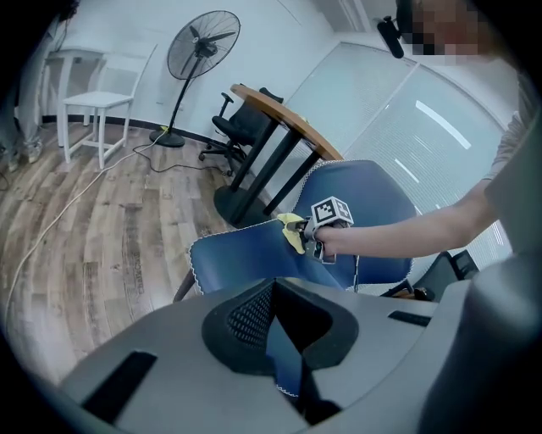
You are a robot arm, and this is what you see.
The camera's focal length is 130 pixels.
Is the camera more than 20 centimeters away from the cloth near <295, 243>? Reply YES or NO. YES
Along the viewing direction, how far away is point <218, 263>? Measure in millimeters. 233 millimeters
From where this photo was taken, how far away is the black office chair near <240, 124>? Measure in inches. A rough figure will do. 55 inches
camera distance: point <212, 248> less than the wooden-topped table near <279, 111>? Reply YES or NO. YES
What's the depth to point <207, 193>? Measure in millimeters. 950 millimeters
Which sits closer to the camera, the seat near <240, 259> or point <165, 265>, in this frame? the seat near <240, 259>
